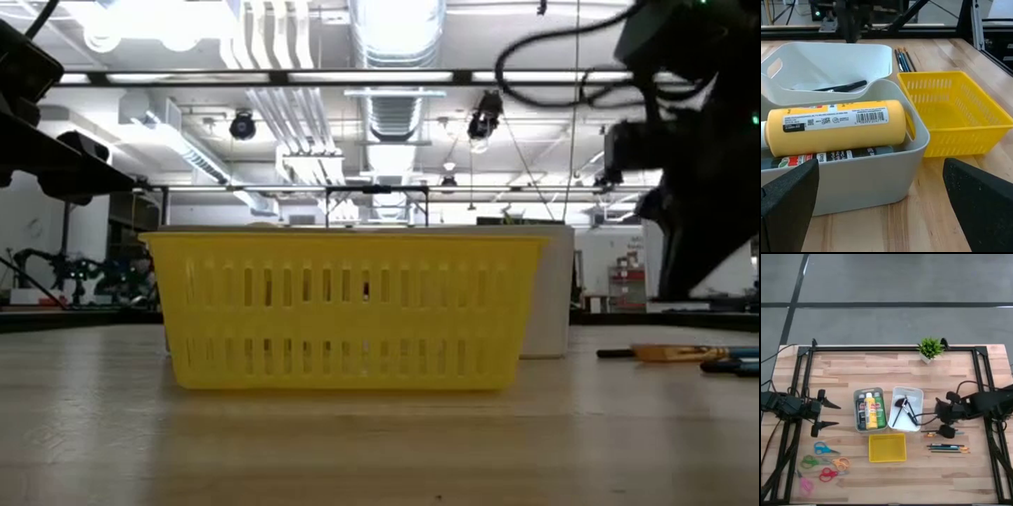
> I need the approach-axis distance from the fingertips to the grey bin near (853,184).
7.7 centimeters
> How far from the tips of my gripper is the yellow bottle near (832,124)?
12.1 centimeters
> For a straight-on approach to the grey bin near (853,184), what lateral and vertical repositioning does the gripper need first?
Left: 1.8 centimeters / down: 6.1 centimeters
